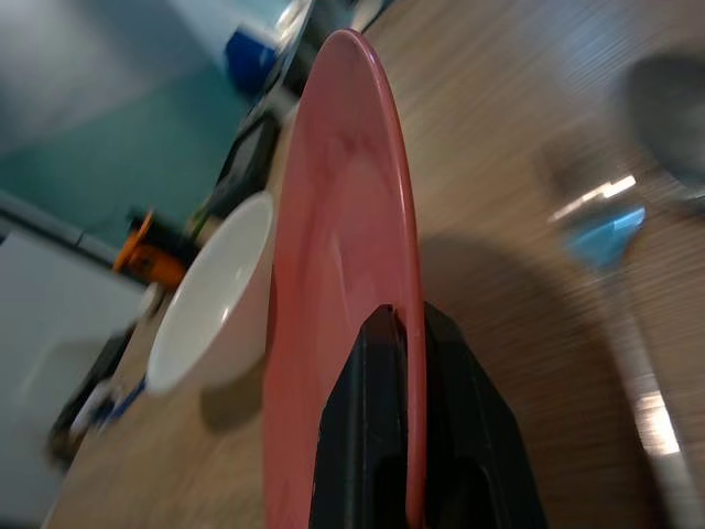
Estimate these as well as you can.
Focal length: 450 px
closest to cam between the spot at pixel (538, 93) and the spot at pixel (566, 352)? The spot at pixel (566, 352)
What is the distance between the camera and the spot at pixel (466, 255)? About 203 mm
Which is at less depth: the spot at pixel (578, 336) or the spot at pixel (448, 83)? The spot at pixel (578, 336)
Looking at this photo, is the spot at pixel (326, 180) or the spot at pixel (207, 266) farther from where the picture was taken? The spot at pixel (207, 266)
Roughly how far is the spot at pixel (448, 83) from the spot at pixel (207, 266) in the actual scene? About 250 mm
